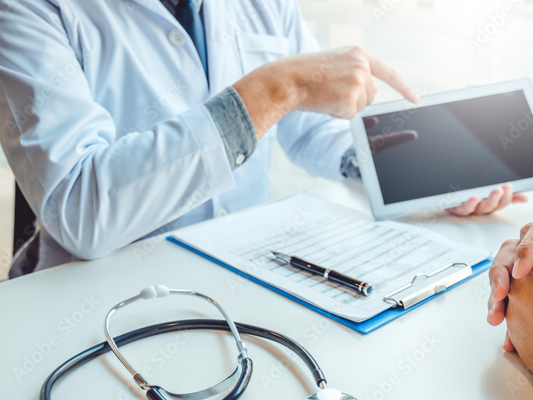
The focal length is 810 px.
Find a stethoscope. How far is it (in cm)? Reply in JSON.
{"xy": [166, 399], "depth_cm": 60.3}
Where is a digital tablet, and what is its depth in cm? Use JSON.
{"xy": [455, 148], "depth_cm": 92.4}
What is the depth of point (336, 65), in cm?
89.8
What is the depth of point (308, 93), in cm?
89.0
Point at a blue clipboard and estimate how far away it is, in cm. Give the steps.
Pixel: (342, 320)
Edge pixels: (166, 238), (487, 269)
Apparent size = √((487 − 166)² + (269 − 238)²) = 322 px
True size ≈ 28.0 cm
Depth = focal length × true size ÷ apparent size = 810 × 28.0 ÷ 322 = 70.4 cm
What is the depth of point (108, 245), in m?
0.818
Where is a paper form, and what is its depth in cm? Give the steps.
Pixel: (327, 249)
Edge pixels: (176, 233), (485, 258)
Apparent size = √((485 − 176)² + (258 − 233)²) = 310 px
True size ≈ 31.9 cm
Depth = focal length × true size ÷ apparent size = 810 × 31.9 ÷ 310 = 83.4 cm
